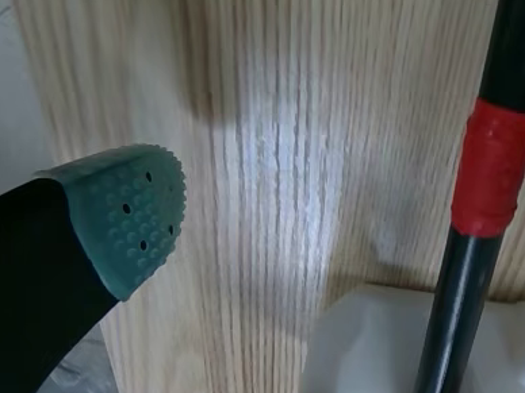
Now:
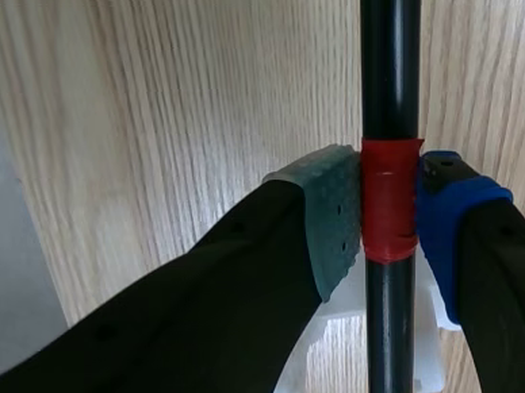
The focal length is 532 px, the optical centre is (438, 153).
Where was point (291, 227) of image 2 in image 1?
on the gripper
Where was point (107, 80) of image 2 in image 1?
[188, 104]
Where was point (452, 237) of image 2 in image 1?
on the gripper
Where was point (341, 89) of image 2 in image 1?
hidden
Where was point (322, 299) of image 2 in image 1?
on the gripper
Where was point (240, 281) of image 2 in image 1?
on the gripper
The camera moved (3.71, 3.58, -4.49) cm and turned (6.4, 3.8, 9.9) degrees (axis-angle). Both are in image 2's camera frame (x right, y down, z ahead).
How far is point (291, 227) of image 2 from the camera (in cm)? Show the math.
In image 1: it moves with the camera, so can't triangulate
Estimated depth ~ 8.9 cm
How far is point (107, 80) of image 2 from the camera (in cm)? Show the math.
In image 1: (188, 104)
Lens distortion: too large to triangulate
Estimated depth ~ 16.4 cm
